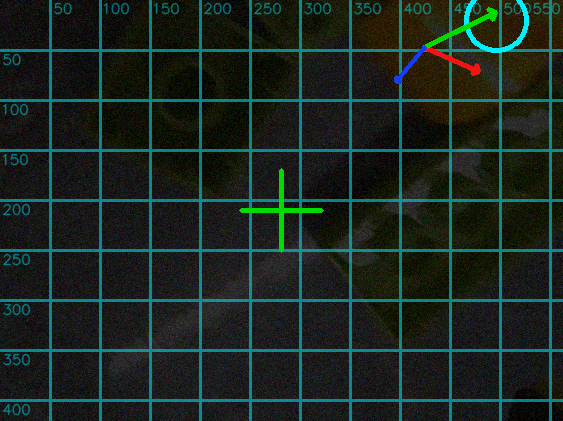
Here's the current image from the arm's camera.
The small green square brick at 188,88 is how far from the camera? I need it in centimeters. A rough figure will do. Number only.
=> 14
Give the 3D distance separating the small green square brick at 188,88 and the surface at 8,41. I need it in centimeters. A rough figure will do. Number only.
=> 4
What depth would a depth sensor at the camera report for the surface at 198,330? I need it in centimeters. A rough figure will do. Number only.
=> 18
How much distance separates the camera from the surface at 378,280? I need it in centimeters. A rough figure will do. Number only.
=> 18
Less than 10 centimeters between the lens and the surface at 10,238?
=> no
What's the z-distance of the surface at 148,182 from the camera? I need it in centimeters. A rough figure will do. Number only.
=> 17
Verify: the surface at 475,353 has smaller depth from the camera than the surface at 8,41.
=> no
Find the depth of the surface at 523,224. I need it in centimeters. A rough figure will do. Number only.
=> 18
